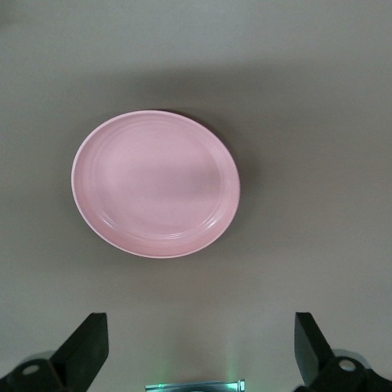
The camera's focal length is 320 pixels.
Operator: Along the approach vector, what's the offset from the TCP to the pink plate at x=154, y=183?
Robot: 24.0 cm
Operator: In the left-right direction, how far is the pink plate at x=154, y=183 from the fingers?
Robot: left: 7.5 cm
